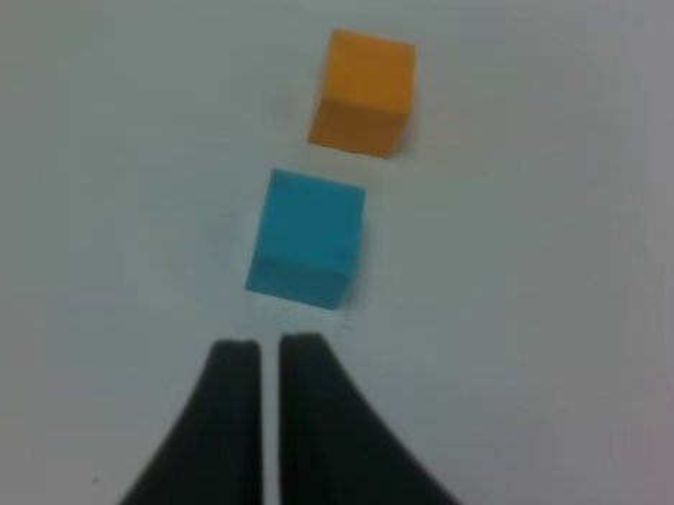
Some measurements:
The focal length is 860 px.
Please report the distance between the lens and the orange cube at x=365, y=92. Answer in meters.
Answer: The depth is 0.385 m.
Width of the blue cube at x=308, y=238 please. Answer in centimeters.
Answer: Probably around 4.1 cm.
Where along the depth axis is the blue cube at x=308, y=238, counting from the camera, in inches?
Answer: Looks like 13.7 in.
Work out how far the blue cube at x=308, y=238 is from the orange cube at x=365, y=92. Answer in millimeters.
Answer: My estimate is 78 mm.
